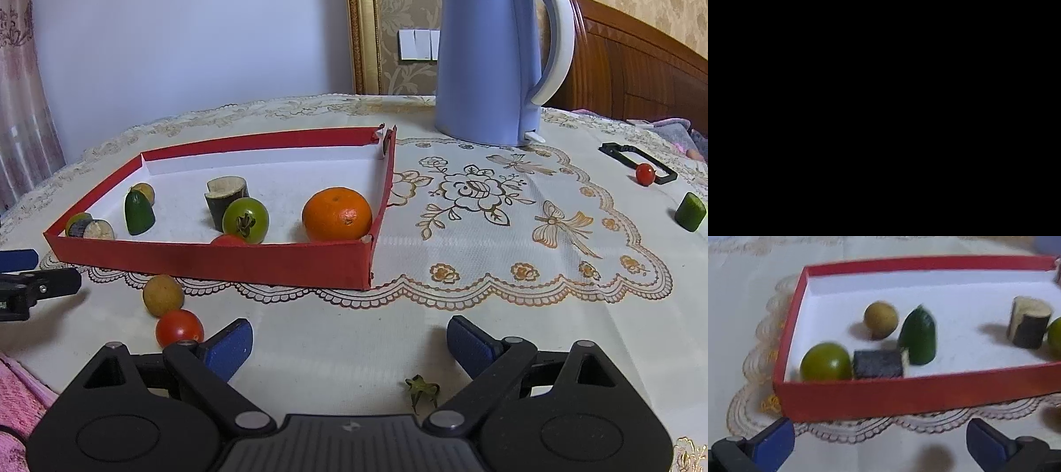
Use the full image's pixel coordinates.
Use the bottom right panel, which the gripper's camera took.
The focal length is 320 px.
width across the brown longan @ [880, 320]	3 centimeters
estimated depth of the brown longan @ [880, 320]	24 centimeters
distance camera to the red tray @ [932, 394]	18 centimeters
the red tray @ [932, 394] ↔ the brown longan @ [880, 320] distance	9 centimeters
